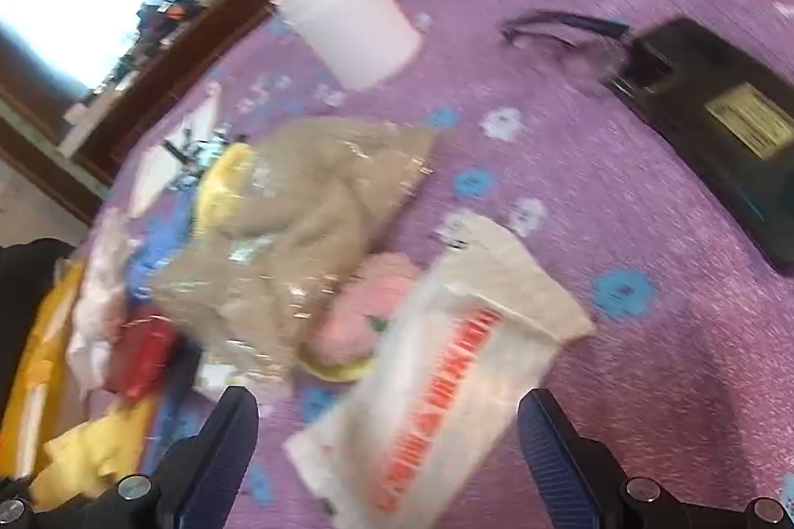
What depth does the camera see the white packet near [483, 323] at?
~5.9 in
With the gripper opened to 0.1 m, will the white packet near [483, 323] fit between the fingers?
yep
